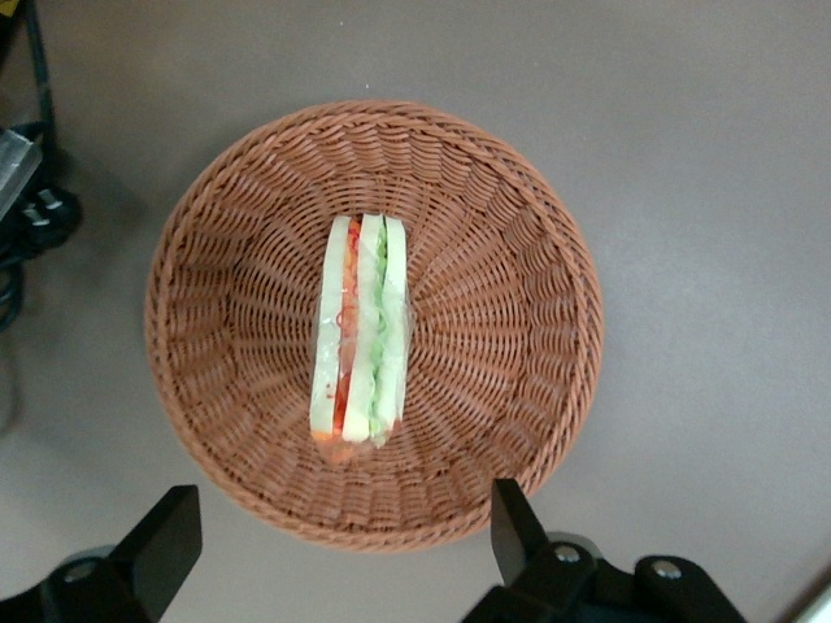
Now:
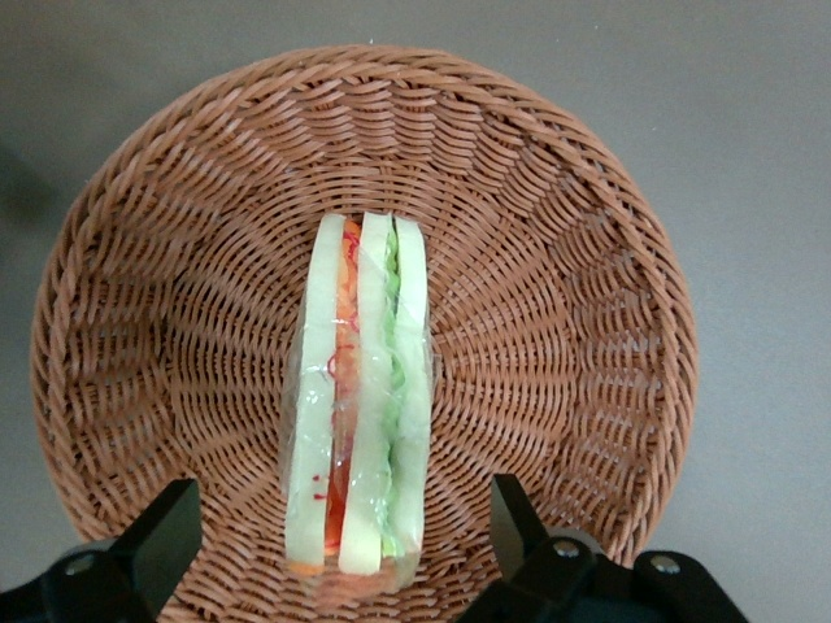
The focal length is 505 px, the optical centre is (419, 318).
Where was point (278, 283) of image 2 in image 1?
[306, 266]
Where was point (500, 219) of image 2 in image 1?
[465, 214]
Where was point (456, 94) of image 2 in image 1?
[421, 130]
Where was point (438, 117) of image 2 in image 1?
[412, 145]
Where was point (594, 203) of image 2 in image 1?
[523, 202]
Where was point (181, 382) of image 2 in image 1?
[241, 339]
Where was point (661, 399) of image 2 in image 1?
[577, 341]
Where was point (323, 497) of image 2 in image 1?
[333, 397]
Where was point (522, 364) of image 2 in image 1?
[484, 320]
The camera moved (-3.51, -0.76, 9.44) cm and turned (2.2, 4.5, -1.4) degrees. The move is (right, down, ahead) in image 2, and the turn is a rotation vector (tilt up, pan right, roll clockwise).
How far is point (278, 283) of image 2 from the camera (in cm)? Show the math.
Match in image 1: (306, 266)
Lens distortion: small
Corrected for the turn = (306, 266) rotated by (-2.2, -4.5, 1.4) degrees = (265, 281)
Parallax in x = 265 - 278 = -13 px
Pixels from centre = 265 - 419 = -154 px
Depth = (focal length * move right - pixels from centre * move ahead) / parallax = (505 * (-3.51) - (-154) * 9.44) / (-13) = (-1772.55 - (-1453.76)) / (-13) = -318.79 / (-13) = 24.5 cm
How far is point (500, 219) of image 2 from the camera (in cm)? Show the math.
Match in image 1: (465, 214)
Lens distortion: small
Corrected for the turn = (465, 214) rotated by (-2.2, -4.5, 1.4) degrees = (427, 235)
Parallax in x = 427 - 500 = -73 px
Pixels from centre = 427 - 419 = 8 px
Depth = (focal length * move right - pixels from centre * move ahead) / parallax = (505 * (-3.51) - 8 * 9.44) / (-73) = (-1772.55 - 75.52) / (-73) = -1848.07 / (-73) = 25.3 cm
